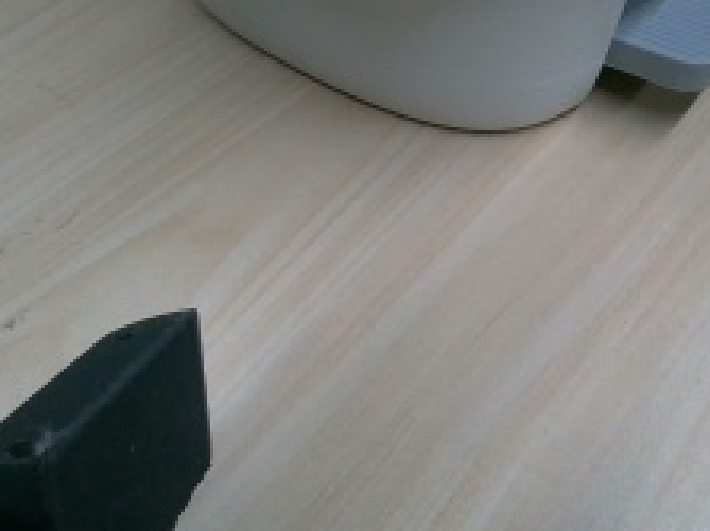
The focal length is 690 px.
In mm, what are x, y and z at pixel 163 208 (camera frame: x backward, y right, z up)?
(-210, -55, 16)

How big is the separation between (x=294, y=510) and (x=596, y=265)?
0.349ft

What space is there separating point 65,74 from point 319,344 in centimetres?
13.7

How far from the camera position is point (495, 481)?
0.521ft

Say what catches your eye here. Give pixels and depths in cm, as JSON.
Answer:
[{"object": "cooker", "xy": [425, 14], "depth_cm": 18.8}]

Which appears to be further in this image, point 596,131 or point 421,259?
point 596,131

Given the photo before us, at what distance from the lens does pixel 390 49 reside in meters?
0.205

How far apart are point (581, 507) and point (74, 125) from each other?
0.189m

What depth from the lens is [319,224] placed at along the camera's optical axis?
0.672ft

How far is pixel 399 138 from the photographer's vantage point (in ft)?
0.732

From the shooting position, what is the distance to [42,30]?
0.260 metres

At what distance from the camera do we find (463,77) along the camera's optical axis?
203 mm

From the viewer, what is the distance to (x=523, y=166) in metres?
0.214

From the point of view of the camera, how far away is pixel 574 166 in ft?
0.701

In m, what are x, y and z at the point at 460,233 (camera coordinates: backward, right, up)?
(-0.201, 0.031, 0.009)

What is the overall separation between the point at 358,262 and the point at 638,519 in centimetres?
9.9

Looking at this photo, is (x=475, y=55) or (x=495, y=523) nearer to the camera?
(x=495, y=523)

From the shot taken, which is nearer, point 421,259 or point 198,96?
point 421,259
